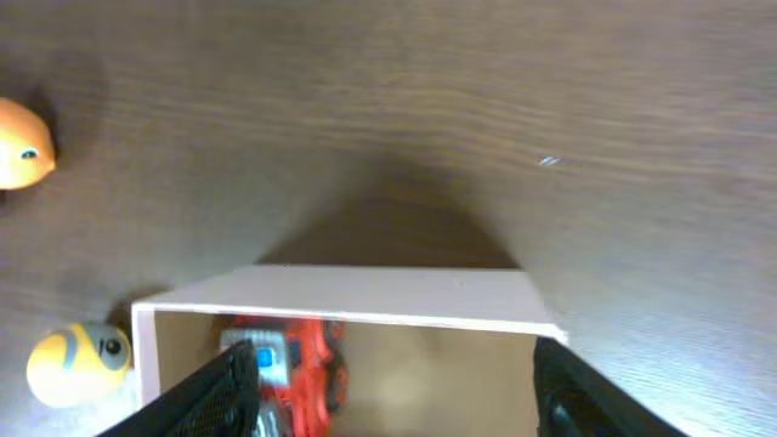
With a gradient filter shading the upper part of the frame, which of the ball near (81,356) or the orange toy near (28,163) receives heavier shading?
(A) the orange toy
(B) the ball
A
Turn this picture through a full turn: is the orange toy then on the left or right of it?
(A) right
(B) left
B
